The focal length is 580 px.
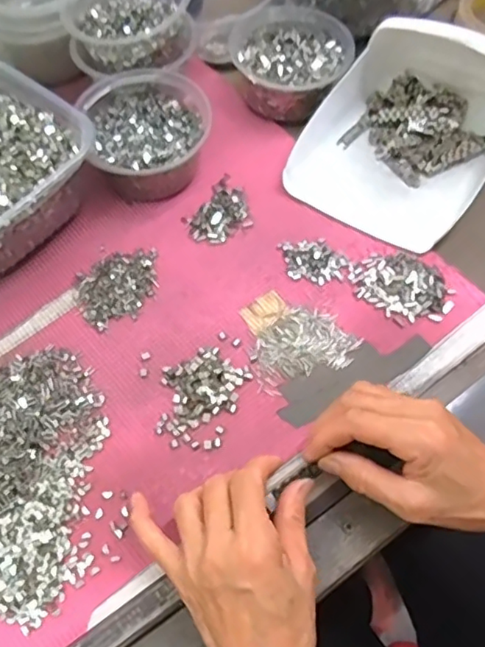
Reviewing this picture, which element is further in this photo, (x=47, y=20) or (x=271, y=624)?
(x=47, y=20)

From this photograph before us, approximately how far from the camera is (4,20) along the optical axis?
1.778ft

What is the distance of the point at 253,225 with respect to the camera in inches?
19.84

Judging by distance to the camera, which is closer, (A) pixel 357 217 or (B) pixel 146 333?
(B) pixel 146 333

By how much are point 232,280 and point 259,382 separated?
0.313ft

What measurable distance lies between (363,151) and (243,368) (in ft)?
0.809

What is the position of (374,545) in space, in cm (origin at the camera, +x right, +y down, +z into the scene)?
(8.7, 14.7, 37.6)

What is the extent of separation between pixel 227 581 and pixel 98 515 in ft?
0.392

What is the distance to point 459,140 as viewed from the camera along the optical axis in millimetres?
527

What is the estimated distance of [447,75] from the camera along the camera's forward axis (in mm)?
543

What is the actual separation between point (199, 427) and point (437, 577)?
0.964ft

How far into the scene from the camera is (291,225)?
501 millimetres

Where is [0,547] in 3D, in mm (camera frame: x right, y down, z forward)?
(-161, 149, 366)

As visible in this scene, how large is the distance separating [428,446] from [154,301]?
0.241 meters

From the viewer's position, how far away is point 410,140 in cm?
53.5

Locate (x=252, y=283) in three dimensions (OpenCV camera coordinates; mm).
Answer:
(7, -33, 475)

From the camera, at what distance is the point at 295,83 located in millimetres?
530

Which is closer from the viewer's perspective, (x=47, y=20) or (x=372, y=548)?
(x=372, y=548)

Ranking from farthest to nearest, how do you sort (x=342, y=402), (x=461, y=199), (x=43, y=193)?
(x=461, y=199), (x=43, y=193), (x=342, y=402)

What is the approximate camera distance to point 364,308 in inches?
17.93

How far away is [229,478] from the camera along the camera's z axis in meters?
0.340

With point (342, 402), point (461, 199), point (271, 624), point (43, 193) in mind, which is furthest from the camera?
point (461, 199)

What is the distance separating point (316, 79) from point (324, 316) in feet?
0.734
